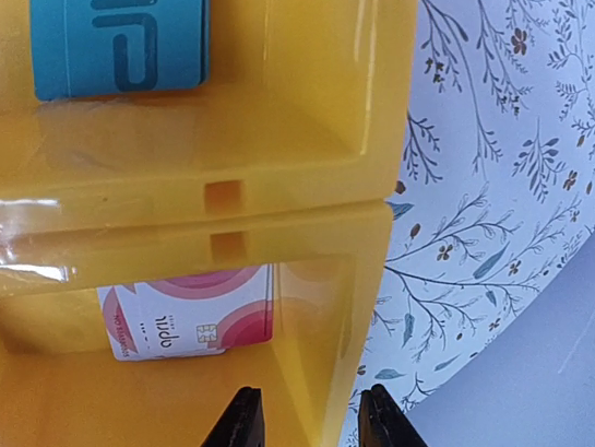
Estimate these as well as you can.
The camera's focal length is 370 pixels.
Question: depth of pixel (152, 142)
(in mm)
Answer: About 71 mm from the camera.

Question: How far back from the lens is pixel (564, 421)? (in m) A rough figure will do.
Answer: Depth: 0.25 m.

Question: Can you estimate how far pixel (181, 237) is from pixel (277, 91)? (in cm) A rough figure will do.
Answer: Around 7 cm.

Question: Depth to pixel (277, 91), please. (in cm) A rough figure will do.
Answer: That's 11 cm.

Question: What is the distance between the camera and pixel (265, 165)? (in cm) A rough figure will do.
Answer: I'd say 6 cm.

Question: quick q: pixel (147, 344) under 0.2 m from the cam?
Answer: Yes.

